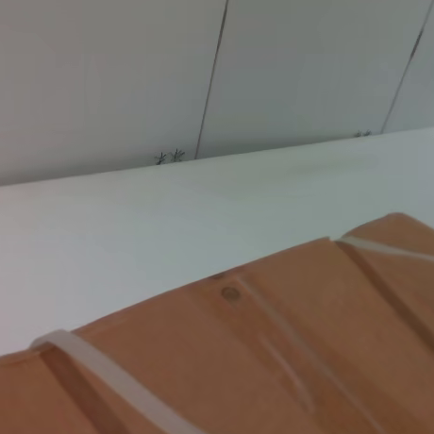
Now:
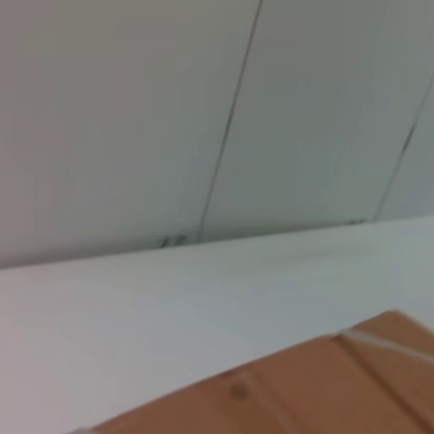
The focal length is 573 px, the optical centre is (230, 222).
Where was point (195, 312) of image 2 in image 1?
[193, 226]
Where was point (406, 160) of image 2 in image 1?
[413, 67]
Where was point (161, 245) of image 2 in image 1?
[158, 162]
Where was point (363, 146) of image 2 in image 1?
[368, 51]
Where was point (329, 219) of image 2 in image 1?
[333, 132]
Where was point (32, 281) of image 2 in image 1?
[23, 199]
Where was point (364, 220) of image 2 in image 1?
[370, 132]
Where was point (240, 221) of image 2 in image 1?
[238, 135]
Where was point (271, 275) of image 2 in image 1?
[272, 188]
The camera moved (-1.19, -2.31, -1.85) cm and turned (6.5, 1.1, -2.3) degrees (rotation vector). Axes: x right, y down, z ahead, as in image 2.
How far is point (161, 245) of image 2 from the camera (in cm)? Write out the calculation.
Same point in image 1: (158, 162)
Lens distortion: small
With the camera's turn undone = (158, 162) rotated by (-6.5, -1.1, 2.3) degrees = (148, 224)
Shift in y = 224 - 245 = -21 px
Pixels from centre = 224 - 222 = 2 px
Depth = (focal length × move down - pixels from centre × move ahead) / shift = (573 × (-2.31) - 2 × (-1.85)) / (-21) = (-1323.63 - (-3.7)) / (-21) = -1319.93 / (-21) = 62.9 cm
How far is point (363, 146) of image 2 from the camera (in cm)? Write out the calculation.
Same point in image 1: (368, 51)
Lens distortion: small
With the camera's turn undone = (368, 51) rotated by (-6.5, -1.1, 2.3) degrees = (358, 126)
Shift in y = 126 - 146 = -20 px
Pixels from centre = 126 - 222 = -96 px
Depth = (focal length × move down - pixels from centre × move ahead) / shift = (573 × (-2.31) - (-96) × (-1.85)) / (-20) = (-1323.63 - 177.6) / (-20) = -1501.23 / (-20) = 75.1 cm
